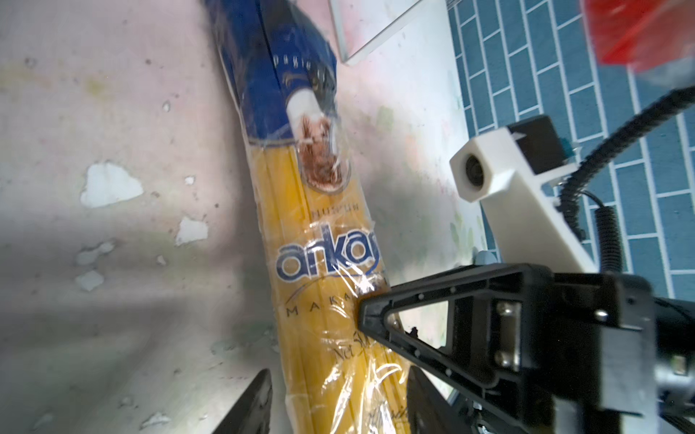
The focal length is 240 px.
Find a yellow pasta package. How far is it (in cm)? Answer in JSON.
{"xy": [346, 377], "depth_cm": 11.2}
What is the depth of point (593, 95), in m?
0.461
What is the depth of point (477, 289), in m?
0.115
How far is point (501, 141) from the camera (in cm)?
12.0
